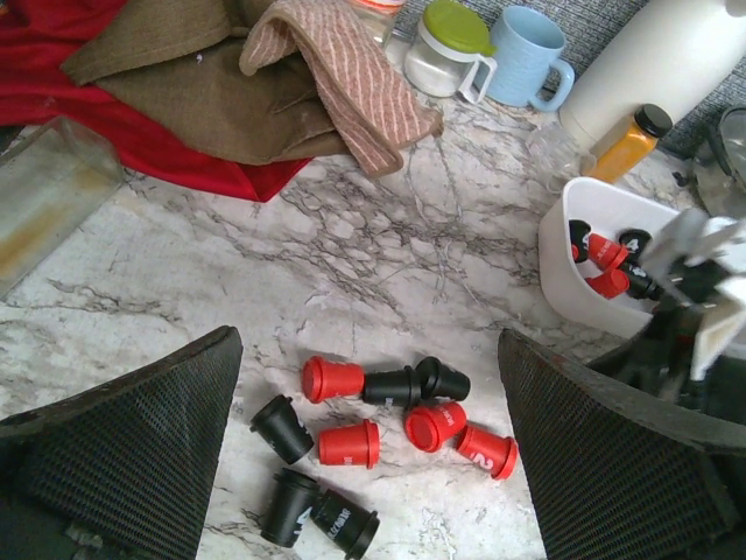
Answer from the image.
The physical width of the black coffee capsule at 278,425 comes out to 27 mm.
The span of the black coffee capsule at 278,425 along its longest direction is 46 mm.
In this photo, of the white basket and the black coffee capsule at 278,425, the one closer to the camera is the black coffee capsule.
